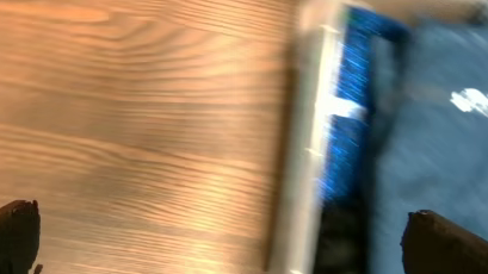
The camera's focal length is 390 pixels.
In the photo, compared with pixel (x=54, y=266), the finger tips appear higher.
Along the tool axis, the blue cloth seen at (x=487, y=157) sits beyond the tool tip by 16.1cm.
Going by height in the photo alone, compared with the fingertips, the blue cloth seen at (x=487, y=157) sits higher.
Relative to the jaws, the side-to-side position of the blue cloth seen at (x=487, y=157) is 19.4cm right.
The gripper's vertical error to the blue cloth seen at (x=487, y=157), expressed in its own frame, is 10.0cm down.
